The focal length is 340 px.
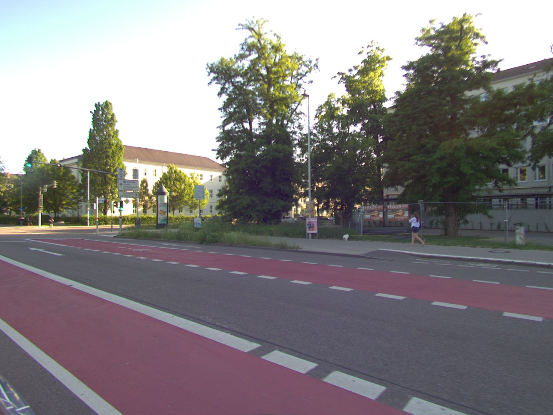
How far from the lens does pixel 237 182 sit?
27.6m

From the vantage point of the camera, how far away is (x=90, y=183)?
5756cm

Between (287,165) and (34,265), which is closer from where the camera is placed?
(34,265)

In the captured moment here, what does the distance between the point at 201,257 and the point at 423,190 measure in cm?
2098

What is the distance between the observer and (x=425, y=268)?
10.2 metres

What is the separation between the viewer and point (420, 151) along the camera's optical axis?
947 inches

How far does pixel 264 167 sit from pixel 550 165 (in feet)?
110

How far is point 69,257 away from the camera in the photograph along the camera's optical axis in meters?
12.1

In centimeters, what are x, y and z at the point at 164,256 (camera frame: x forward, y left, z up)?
(1288, 421, -178)

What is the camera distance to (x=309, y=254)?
49.1 feet

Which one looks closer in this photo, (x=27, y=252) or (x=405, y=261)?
(x=405, y=261)

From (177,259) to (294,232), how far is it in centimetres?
1161

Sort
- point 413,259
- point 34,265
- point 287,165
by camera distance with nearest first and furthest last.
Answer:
point 34,265, point 413,259, point 287,165

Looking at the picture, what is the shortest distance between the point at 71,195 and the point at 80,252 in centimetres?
5234

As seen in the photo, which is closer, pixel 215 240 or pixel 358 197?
pixel 215 240

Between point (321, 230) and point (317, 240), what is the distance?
79.3 inches

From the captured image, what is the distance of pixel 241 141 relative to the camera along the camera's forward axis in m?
29.2

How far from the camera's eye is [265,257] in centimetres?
1285

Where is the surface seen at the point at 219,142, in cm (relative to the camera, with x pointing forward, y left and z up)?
(3113, 513, 570)

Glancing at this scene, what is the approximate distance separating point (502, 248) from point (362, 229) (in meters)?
9.14

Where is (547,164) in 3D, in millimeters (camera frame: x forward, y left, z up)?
(39810, -30693, 4706)

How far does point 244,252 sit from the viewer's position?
1521 centimetres

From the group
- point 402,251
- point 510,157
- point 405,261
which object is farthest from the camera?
point 510,157
